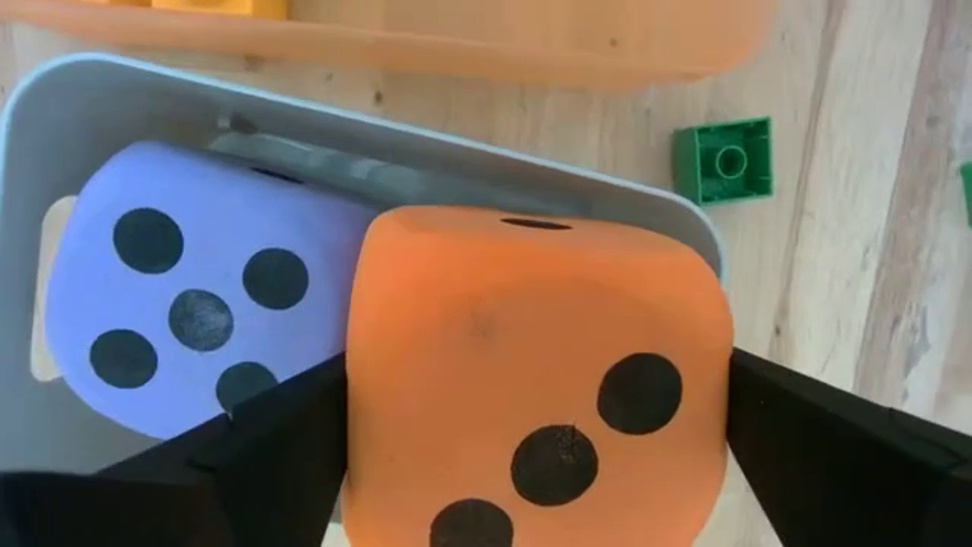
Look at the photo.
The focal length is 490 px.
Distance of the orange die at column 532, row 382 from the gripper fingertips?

About 0.8 inches.

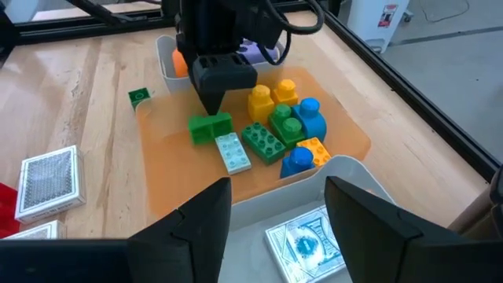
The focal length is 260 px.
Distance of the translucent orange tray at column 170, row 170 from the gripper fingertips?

About 10.6 inches.

